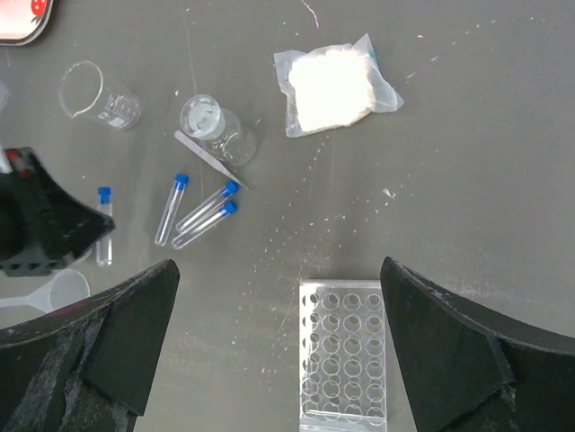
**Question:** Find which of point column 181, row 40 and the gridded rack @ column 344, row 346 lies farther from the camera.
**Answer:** point column 181, row 40

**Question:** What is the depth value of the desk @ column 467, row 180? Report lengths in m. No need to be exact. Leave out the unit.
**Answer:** 0.33

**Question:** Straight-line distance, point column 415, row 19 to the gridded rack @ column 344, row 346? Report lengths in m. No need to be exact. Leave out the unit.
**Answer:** 0.34

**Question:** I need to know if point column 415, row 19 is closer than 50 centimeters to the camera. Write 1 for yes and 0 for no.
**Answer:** 1

